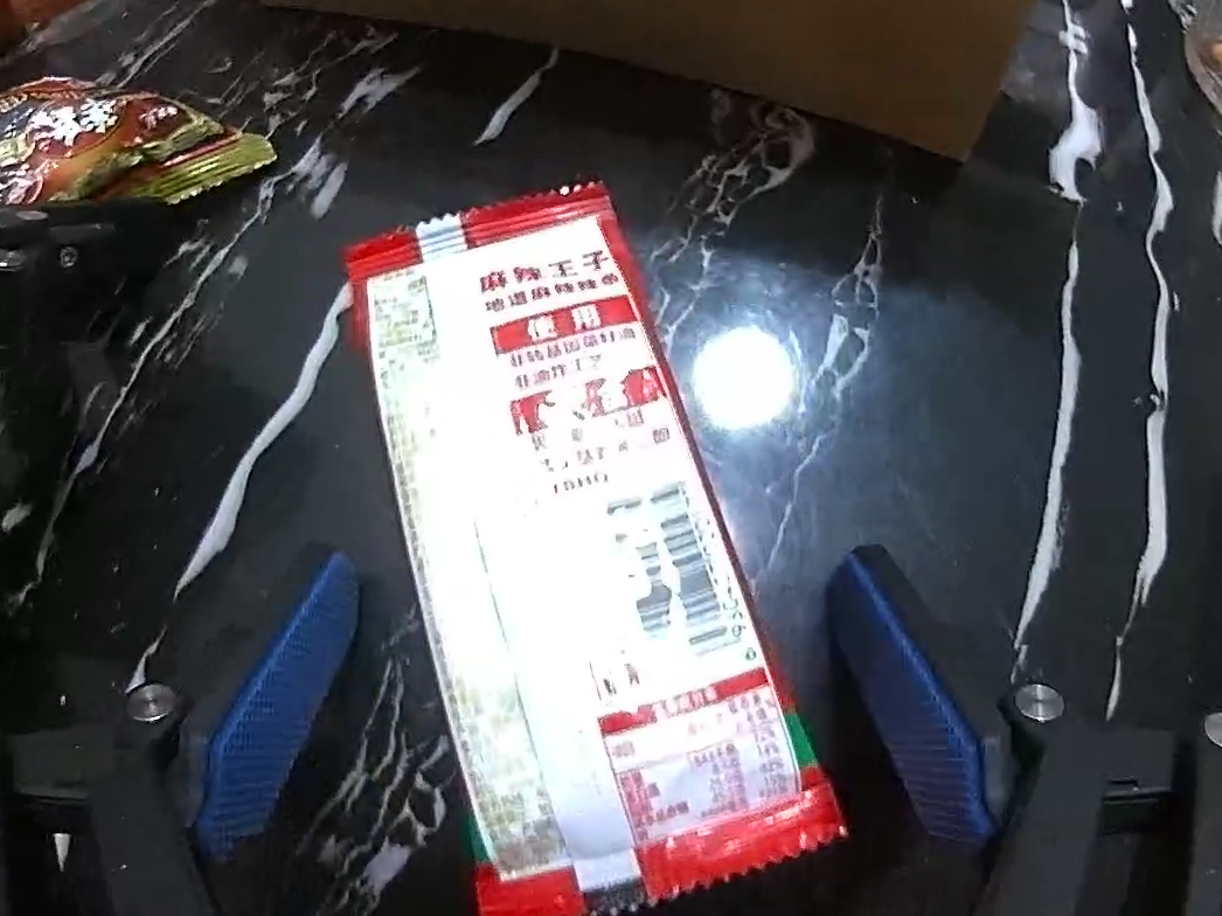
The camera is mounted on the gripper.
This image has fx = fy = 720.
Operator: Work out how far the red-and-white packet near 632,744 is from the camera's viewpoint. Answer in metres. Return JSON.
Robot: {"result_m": 0.100}
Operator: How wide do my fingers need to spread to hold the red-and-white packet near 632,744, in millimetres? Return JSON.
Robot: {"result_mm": 52}
